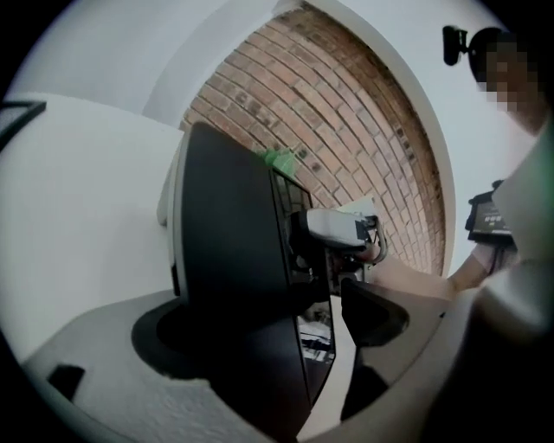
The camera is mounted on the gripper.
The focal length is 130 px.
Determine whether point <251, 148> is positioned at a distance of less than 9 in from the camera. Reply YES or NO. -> NO
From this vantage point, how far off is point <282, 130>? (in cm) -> 43.7
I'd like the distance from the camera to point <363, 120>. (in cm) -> 38.4
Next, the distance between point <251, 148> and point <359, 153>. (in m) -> 0.442
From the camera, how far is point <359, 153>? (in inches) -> 17.7
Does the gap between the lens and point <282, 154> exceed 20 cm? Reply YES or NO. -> YES
